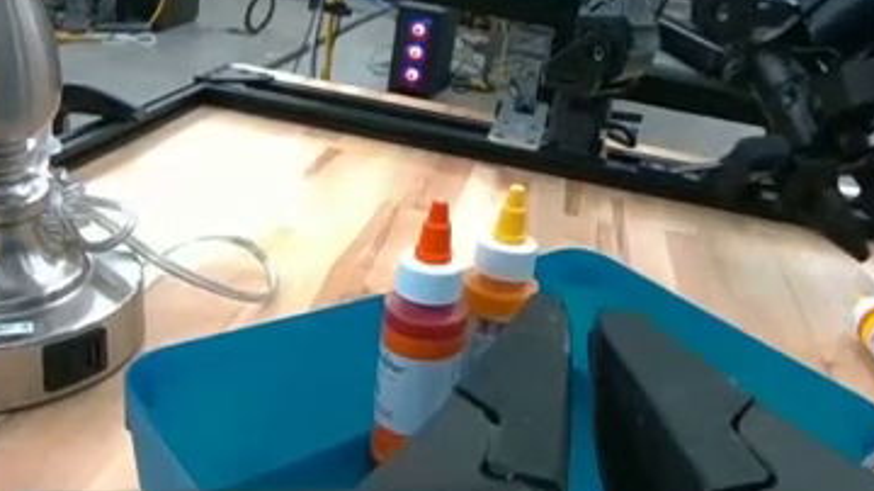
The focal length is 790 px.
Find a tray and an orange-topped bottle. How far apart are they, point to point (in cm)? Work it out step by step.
Tray: pixel (248, 397), depth ≈ 32.9 cm
Orange-topped bottle: pixel (426, 312), depth ≈ 32.4 cm
Gap across the image ≈ 8.4 cm
Depth gap = 32.9 - 32.4 = 0.5 cm
Distance = √(gap across the image² + depth gap²) = √(8.4² + 0.5²) = 8.4 cm
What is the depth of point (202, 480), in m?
0.322
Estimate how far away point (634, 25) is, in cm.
69.7
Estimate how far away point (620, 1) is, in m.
0.696
